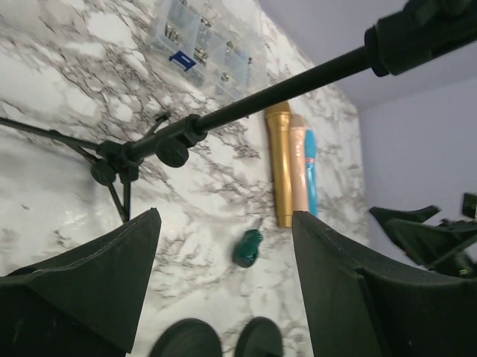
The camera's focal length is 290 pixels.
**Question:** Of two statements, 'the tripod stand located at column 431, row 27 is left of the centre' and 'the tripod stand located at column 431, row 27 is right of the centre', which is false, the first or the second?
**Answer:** the first

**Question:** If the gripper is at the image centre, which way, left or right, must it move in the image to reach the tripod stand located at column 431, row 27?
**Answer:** right

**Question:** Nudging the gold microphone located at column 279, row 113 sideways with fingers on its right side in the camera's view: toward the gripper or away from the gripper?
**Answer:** toward the gripper

